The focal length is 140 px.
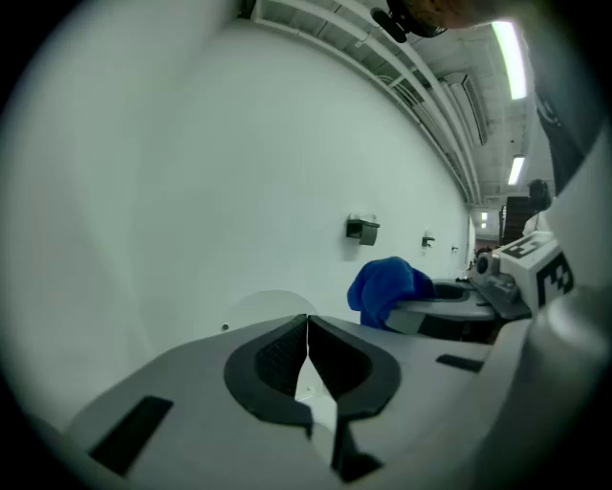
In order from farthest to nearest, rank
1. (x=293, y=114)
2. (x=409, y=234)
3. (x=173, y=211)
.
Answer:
(x=409, y=234) → (x=293, y=114) → (x=173, y=211)

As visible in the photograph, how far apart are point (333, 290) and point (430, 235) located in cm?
148.0

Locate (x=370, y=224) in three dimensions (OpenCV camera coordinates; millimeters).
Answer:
(365, -119, 763)

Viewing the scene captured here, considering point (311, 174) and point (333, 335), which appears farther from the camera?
point (311, 174)

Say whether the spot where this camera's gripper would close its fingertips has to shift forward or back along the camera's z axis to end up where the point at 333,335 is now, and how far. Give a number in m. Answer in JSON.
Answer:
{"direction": "back", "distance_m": 0.033}

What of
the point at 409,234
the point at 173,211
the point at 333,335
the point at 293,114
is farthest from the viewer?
the point at 409,234

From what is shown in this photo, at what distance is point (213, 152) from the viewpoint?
0.495m

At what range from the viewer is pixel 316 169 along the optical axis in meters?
0.708

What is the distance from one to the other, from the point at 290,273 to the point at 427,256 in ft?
5.489

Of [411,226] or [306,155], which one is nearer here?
[306,155]

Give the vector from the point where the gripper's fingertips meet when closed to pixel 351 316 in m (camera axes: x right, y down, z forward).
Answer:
(0.311, 0.436, 0.807)

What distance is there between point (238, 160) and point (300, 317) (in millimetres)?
681

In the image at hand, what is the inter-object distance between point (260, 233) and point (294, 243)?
0.167 meters

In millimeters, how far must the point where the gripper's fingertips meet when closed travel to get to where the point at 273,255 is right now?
569

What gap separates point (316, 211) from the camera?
730 millimetres

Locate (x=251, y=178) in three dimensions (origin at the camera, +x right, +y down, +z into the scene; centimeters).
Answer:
(-23.4, -29.6, 58.1)

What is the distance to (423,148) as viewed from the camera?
1270 mm

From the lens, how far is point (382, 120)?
923 millimetres

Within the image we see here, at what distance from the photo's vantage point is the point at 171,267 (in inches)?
18.62

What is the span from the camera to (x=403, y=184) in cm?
105.8

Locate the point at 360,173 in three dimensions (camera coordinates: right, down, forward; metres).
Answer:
(0.350, -0.461, 0.835)

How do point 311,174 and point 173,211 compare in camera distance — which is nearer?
point 173,211

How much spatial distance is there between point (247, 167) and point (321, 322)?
67.1cm

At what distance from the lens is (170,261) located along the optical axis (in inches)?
18.49

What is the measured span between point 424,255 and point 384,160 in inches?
44.10

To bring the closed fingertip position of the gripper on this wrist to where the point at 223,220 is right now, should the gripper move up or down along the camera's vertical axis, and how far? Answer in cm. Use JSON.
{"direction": "up", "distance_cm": 15.8}

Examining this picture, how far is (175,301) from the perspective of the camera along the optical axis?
485mm
